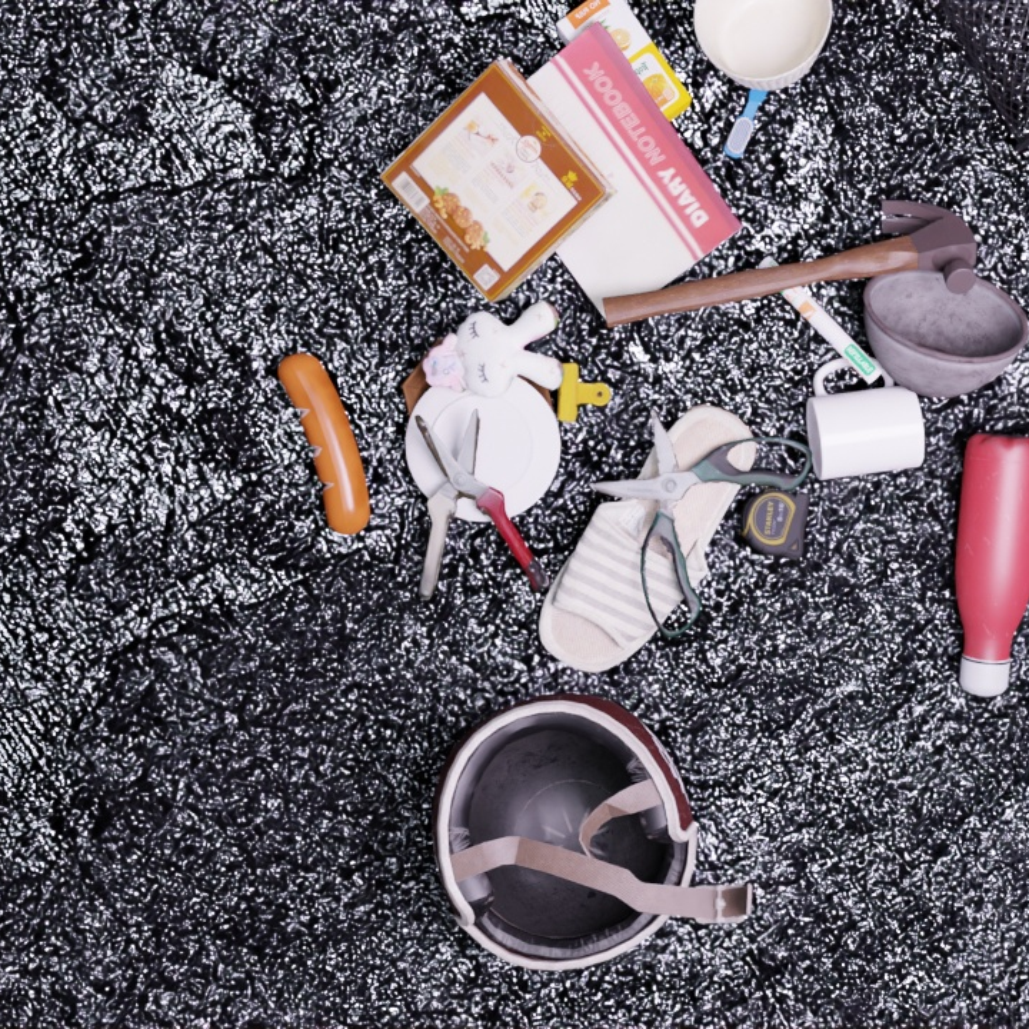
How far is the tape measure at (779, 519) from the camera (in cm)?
119.4
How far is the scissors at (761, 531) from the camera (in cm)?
115.8
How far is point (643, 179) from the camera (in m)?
1.12
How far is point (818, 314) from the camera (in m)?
1.16
